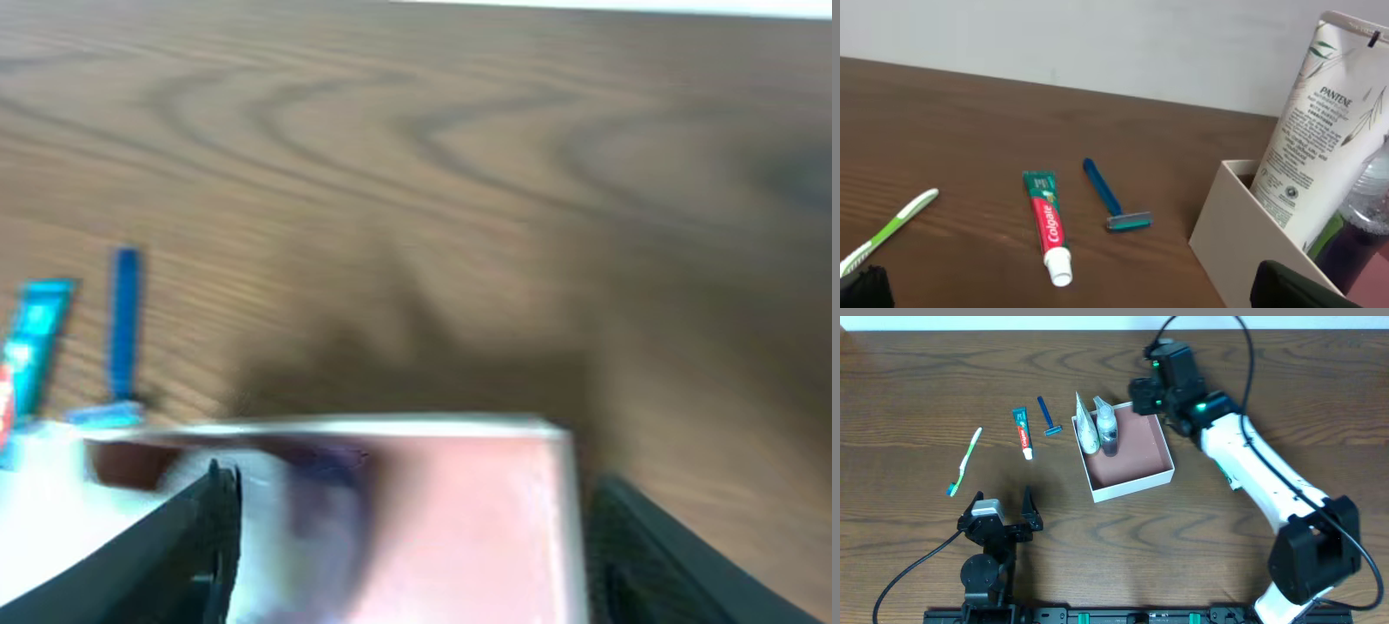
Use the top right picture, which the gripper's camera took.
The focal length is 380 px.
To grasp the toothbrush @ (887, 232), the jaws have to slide left.
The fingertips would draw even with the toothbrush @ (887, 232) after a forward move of 0.182m.
